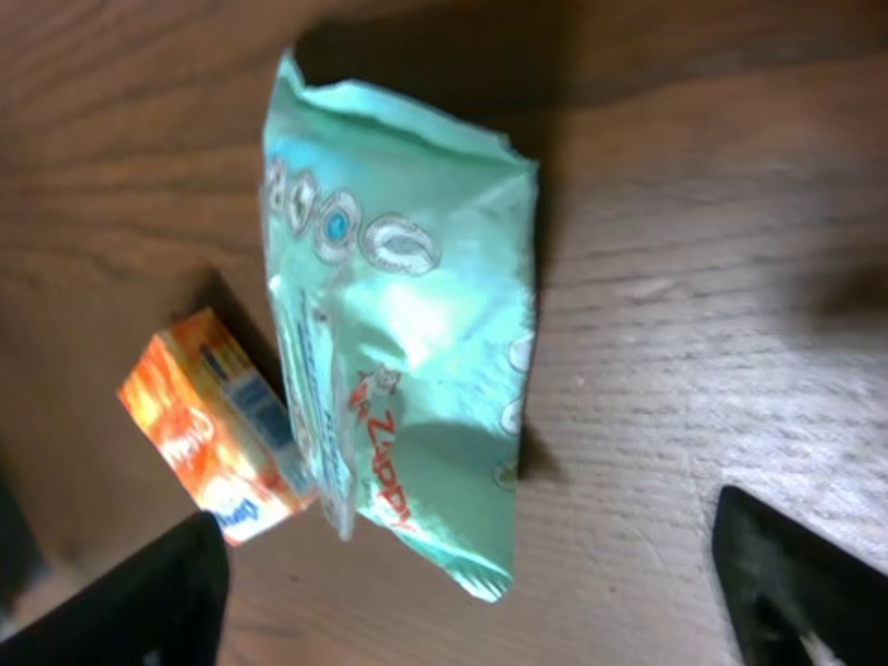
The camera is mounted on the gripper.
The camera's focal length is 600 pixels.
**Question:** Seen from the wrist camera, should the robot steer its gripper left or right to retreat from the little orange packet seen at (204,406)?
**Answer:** right

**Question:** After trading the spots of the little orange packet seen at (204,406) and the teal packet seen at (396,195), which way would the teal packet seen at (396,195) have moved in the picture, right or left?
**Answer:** left

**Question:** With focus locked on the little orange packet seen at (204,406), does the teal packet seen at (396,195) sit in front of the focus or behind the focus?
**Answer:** in front of the focus

